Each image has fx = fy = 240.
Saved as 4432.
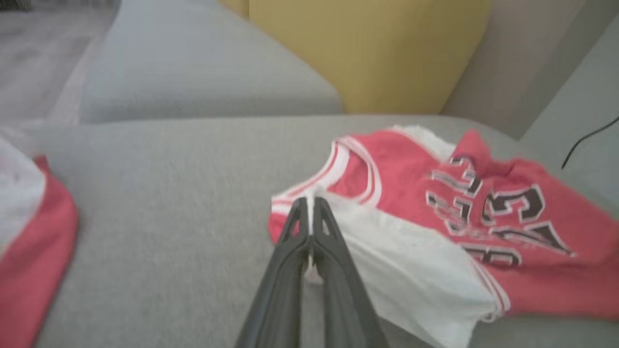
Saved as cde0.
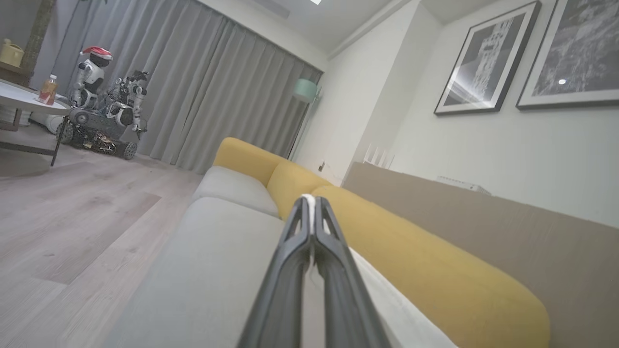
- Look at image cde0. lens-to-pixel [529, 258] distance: 0.654 meters
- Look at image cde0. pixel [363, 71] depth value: 2.195 meters
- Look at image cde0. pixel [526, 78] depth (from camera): 1.079 meters
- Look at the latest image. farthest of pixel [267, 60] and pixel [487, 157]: pixel [267, 60]
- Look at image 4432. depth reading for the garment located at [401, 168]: 0.265 meters
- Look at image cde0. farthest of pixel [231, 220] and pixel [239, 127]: pixel [239, 127]
